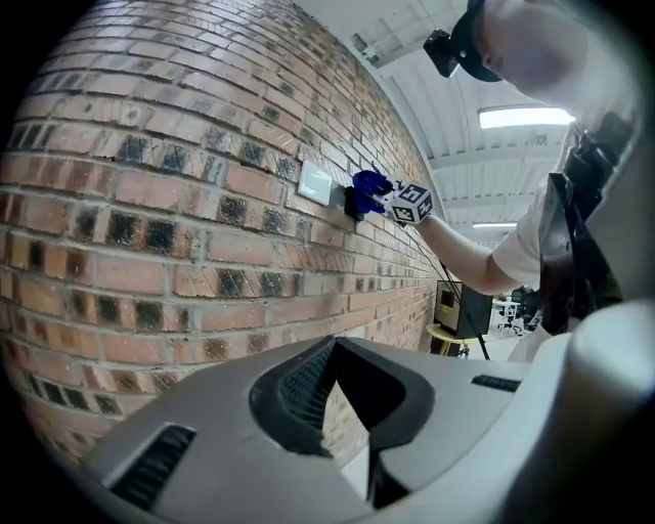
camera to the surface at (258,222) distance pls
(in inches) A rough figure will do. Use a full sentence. The camera sees the surface at (258,222) at a depth of 11 in.
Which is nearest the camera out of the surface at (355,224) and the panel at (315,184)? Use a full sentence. Out of the surface at (355,224) and the panel at (315,184), closest to the camera is the panel at (315,184).
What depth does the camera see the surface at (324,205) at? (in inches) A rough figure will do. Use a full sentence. The distance between the lens and the surface at (324,205) is 15 in.
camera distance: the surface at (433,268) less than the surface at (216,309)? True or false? false
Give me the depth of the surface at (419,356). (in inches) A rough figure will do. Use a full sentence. The picture puts the surface at (419,356) at a depth of 3 in.
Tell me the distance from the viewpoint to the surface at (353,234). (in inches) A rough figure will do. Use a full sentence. The surface at (353,234) appears at a camera distance of 19 in.
